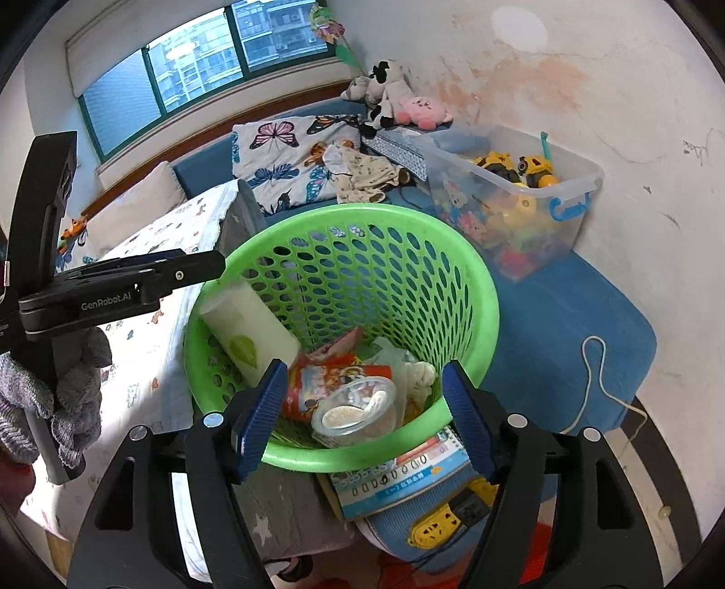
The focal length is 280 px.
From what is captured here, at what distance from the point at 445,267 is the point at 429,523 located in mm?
353

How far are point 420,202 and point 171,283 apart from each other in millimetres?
874

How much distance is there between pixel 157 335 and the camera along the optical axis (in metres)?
0.24

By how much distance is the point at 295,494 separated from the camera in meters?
0.24

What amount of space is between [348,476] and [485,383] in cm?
27.0

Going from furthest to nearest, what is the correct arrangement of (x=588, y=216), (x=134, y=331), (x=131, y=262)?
(x=588, y=216), (x=134, y=331), (x=131, y=262)

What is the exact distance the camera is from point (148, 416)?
17.0 centimetres

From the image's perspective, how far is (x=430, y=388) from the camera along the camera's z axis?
308 millimetres

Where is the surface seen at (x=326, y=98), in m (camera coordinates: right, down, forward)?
(-0.216, -1.111, 1.310)

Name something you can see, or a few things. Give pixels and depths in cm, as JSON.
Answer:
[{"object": "green basket", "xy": [458, 254], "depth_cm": 23.7}]

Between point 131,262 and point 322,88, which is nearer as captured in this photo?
point 131,262

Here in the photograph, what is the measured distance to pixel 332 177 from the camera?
1.01m

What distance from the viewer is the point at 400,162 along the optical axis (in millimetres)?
961

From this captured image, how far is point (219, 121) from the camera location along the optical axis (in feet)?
4.74

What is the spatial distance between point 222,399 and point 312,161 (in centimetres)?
108.3

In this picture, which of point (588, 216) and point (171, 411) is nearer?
point (171, 411)

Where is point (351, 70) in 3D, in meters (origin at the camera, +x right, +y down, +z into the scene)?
(-0.093, -1.595, 1.548)

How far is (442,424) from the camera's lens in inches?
5.52
